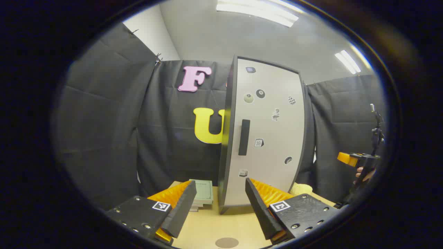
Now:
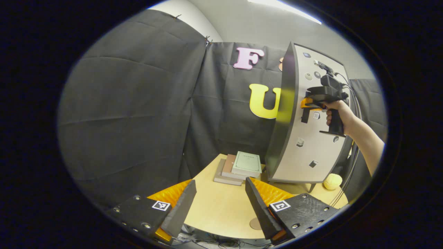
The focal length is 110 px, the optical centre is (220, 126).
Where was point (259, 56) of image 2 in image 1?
[206, 75]
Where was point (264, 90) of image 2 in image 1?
[209, 113]
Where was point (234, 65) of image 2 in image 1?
[179, 88]
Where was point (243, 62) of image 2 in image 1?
[188, 84]
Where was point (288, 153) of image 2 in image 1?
[233, 186]
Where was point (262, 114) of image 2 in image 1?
[208, 139]
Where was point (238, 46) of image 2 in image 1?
[185, 65]
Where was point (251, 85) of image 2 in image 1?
[195, 110]
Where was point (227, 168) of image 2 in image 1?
hidden
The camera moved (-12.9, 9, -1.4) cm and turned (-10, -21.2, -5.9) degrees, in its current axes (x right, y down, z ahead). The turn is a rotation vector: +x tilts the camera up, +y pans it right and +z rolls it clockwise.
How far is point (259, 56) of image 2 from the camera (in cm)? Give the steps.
Match in image 1: (206, 75)
Lens distortion: too large to triangulate
Estimated depth: about 86.0 cm
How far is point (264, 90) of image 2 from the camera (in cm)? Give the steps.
Match in image 1: (209, 113)
Lens distortion: too large to triangulate
Estimated depth: about 87.4 cm
